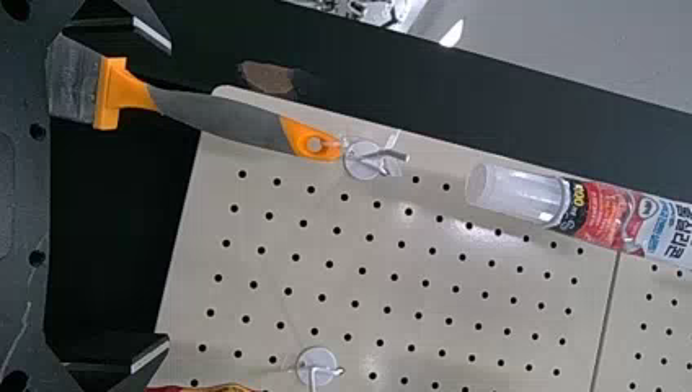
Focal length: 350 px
- Distance of pixel <302, 351> from the lens in centimeters?
- 30.6 centimeters
- what is distance of pixel <345, 178> to the camera
I need it in centimeters.
- 31.3 centimeters
- distance from camera to pixel <338, 289> in centimeters?
- 31.1 centimeters
- How far is pixel <150, 121> from me, looking through this camera in centimeters?
- 32.9 centimeters
- Is pixel <323, 371> less than 16 centimeters from the camera? Answer yes or no.
- no
- Can you tell how far pixel <319, 141> is from the camera in centimeters?
- 23.2 centimeters
- how far away is pixel <150, 121> from pixel <345, 178>
I need it in centimeters.
- 19.1 centimeters
